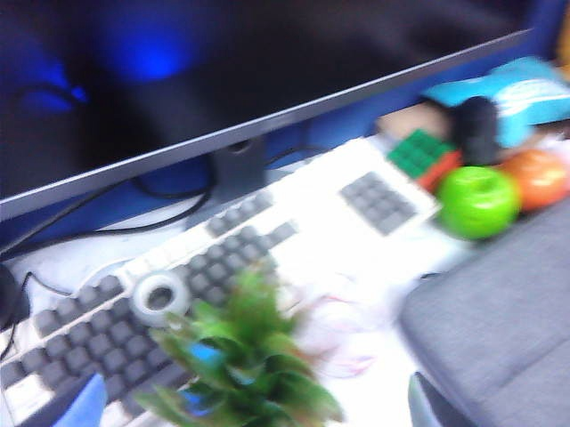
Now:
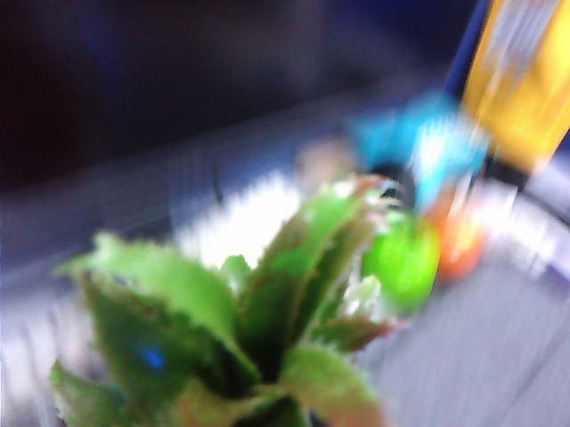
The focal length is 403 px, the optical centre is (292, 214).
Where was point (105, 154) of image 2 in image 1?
[219, 113]
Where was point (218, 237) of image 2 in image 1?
[304, 188]
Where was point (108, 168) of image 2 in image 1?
[221, 124]
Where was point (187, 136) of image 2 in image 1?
[276, 97]
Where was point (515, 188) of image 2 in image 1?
out of view
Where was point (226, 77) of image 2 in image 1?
[305, 47]
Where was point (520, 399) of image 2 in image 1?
out of view
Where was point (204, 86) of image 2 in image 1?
[288, 56]
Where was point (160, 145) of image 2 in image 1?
[257, 105]
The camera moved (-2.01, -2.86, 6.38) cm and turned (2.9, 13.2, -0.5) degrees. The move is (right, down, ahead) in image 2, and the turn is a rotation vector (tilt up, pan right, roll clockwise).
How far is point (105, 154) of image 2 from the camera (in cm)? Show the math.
Same point in image 1: (219, 113)
Lens distortion: small
Without the rotation = (219, 113) rotated by (-2.9, -13.2, 0.5) degrees = (119, 127)
Shift in y = 127 − 154 = -27 px
Pixels from centre = 127 − 214 = -87 px
Depth = (focal length × move down − pixels from centre × move ahead) ÷ shift = (403 × (-2.86) − (-87) × 6.38) ÷ (-27) = (-1152.58 − (-555.06)) ÷ (-27) = -597.52 ÷ (-27) = 22.1 cm
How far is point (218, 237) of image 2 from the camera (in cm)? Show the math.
Same point in image 1: (304, 188)
Lens distortion: small
Without the rotation = (304, 188) rotated by (-2.9, -13.2, 0.5) degrees = (210, 208)
Shift in y = 208 − 237 = -29 px
Pixels from centre = 208 − 214 = -6 px
Depth = (focal length × move down − pixels from centre × move ahead) ÷ shift = (403 × (-2.86) − (-6) × 6.38) ÷ (-29) = (-1152.58 − (-38.28)) ÷ (-29) = -1114.3 ÷ (-29) = 38.4 cm
